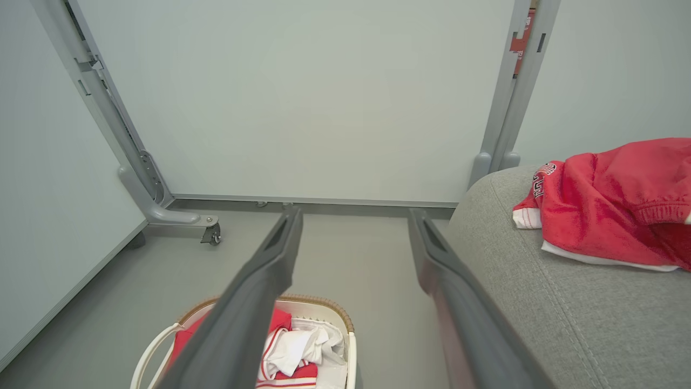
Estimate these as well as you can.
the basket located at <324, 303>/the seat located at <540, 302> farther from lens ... basket
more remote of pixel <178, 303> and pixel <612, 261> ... pixel <178, 303>
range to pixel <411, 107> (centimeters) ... 62.1
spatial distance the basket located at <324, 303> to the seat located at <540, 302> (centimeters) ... 30.3
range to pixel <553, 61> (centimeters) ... 53.3
